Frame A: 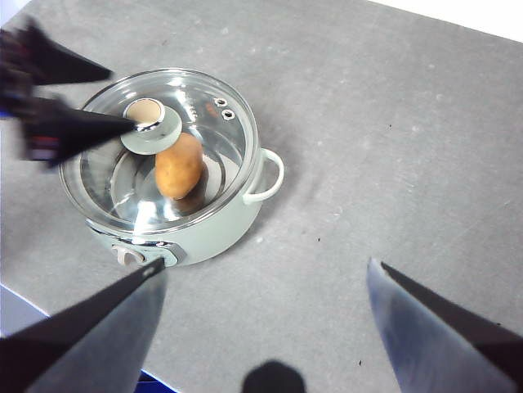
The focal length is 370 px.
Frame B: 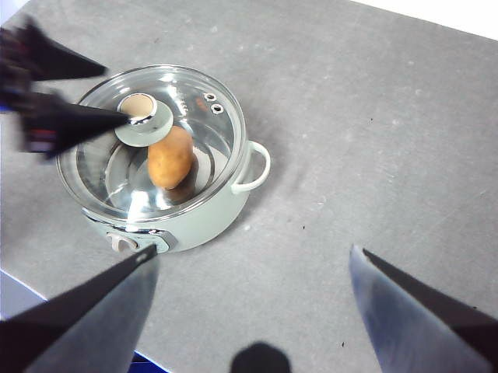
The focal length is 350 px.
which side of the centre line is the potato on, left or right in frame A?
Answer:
left
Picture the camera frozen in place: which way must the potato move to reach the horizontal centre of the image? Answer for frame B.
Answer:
right
